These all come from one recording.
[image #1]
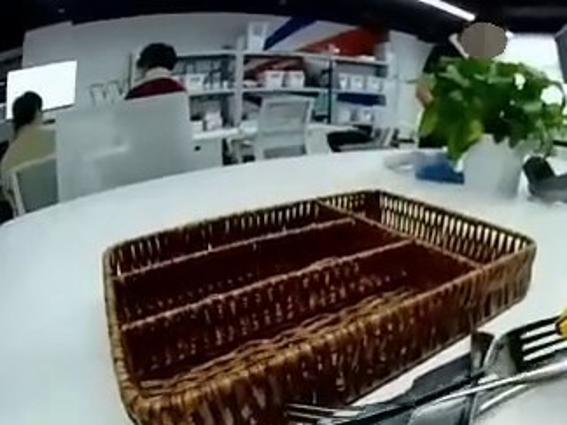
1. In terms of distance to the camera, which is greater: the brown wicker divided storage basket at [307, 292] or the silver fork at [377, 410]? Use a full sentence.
Of the brown wicker divided storage basket at [307, 292] and the silver fork at [377, 410], the one farther from the camera is the brown wicker divided storage basket.
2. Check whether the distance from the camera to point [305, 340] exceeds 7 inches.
Yes
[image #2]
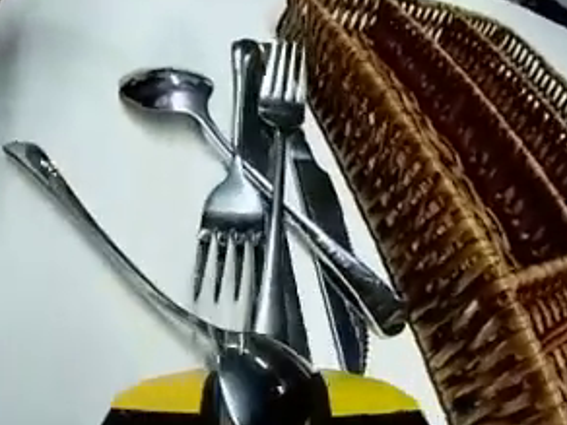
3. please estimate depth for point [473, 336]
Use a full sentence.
By my estimate, point [473, 336] is 5.3 inches from the camera.
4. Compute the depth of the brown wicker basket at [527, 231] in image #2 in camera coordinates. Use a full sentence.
The camera is separated from the brown wicker basket at [527, 231] in image #2 by 7.6 inches.
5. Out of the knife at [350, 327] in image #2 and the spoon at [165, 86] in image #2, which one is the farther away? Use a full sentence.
Comparing the spoon at [165, 86] in image #2 and the knife at [350, 327] in image #2, the more distant object is the spoon.
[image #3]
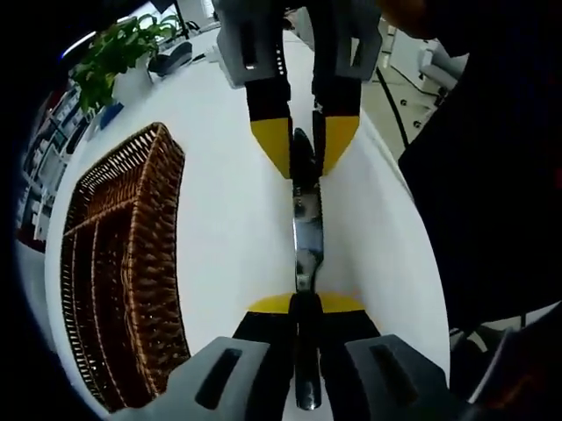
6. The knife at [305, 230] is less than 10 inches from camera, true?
Yes
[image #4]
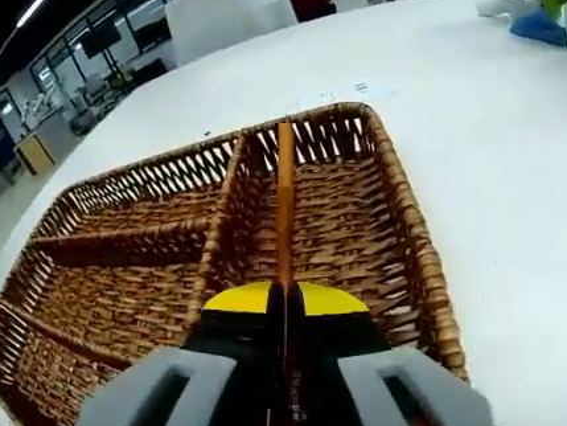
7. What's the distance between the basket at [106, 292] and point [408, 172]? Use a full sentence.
The real-world distance between the basket at [106, 292] and point [408, 172] is approximately 10.1 inches.
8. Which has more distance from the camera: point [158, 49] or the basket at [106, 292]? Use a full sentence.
Given the basket at [106, 292] and point [158, 49], the farther one from the lens is point [158, 49].
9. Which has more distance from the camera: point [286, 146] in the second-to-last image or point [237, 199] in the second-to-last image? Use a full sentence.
Comparing point [286, 146] in the second-to-last image and point [237, 199] in the second-to-last image, the more distant object is point [237, 199] in the second-to-last image.
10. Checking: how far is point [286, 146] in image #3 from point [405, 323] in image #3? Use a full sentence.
The direct distance between point [286, 146] in image #3 and point [405, 323] in image #3 works out to 5.9 inches.
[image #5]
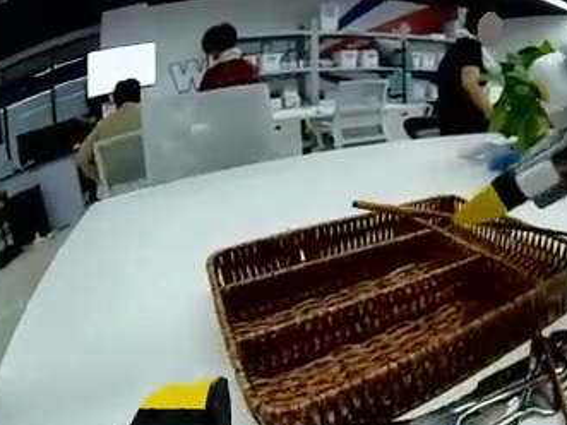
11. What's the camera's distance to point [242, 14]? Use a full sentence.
Along the camera's viewing axis, point [242, 14] is 158.2 inches out.
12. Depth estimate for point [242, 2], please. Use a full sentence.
Seen from the camera, point [242, 2] lies at a depth of 156.2 inches.
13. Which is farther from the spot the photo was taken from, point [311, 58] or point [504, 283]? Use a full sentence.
Of point [311, 58] and point [504, 283], the one with the larger depth is point [311, 58].
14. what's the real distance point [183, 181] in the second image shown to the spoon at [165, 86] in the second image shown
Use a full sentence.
A string stretched from point [183, 181] in the second image shown to the spoon at [165, 86] in the second image shown would measure 2.4 inches.
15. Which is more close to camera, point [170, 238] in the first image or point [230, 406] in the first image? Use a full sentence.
Of point [170, 238] in the first image and point [230, 406] in the first image, the one in front from the camera's view is point [230, 406] in the first image.
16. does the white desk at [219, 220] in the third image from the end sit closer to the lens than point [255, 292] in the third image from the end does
No
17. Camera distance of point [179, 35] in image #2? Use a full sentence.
The photo places point [179, 35] in image #2 at a depth of 10.3 inches.
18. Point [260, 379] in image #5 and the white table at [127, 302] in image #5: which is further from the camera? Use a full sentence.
Of point [260, 379] in image #5 and the white table at [127, 302] in image #5, the more distant from the viewpoint is the white table at [127, 302] in image #5.
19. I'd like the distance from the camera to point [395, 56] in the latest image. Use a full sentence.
Measured from the camera, point [395, 56] in the latest image is 133.9 inches away.
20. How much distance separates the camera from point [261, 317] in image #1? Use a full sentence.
From the lens, point [261, 317] in image #1 is about 9.8 inches away.
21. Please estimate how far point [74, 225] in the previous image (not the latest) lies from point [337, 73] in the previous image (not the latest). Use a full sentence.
Measured point to point, point [74, 225] in the previous image (not the latest) and point [337, 73] in the previous image (not the latest) are 15.8 inches apart.
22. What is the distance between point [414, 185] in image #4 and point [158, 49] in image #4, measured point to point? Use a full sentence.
From point [414, 185] in image #4 to point [158, 49] in image #4 it is 157.8 inches.
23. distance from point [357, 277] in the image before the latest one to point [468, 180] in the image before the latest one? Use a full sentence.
A string stretched from point [357, 277] in the image before the latest one to point [468, 180] in the image before the latest one would measure 4.1 inches.
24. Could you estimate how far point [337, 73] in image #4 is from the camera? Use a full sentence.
Relative to the camera, point [337, 73] in image #4 sits at a depth of 13.6 inches.
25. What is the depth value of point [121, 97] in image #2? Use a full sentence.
The distance between the lens and point [121, 97] in image #2 is 8.1 inches.
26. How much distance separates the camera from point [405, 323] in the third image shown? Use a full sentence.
Point [405, 323] in the third image shown lies at roughly 4.3 inches from the camera.
